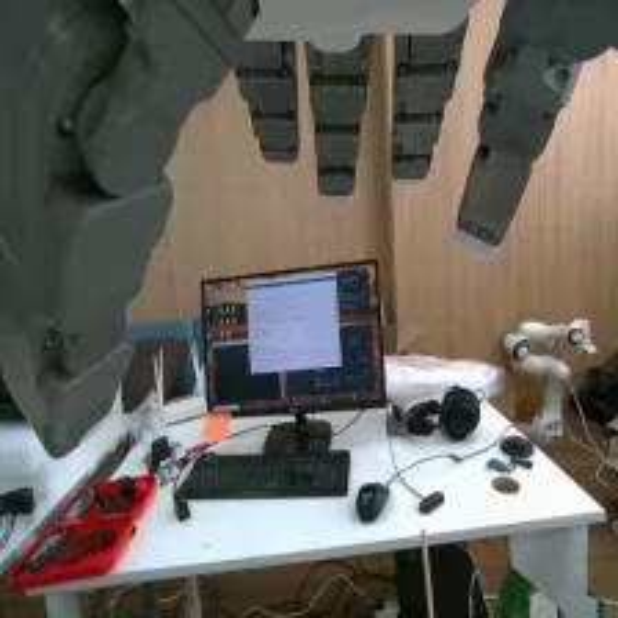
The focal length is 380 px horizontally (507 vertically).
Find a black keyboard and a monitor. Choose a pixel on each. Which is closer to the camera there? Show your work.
Black keyboard: pixel (324, 475), depth ≈ 93.9 cm
Monitor: pixel (304, 343), depth ≈ 109.8 cm
Depths: 93.9 < 109.8
Closer: black keyboard
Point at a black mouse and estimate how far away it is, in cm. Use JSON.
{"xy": [371, 497], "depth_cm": 81.6}
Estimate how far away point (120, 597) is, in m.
1.612
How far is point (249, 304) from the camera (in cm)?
112.2
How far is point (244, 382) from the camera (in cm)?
112.3
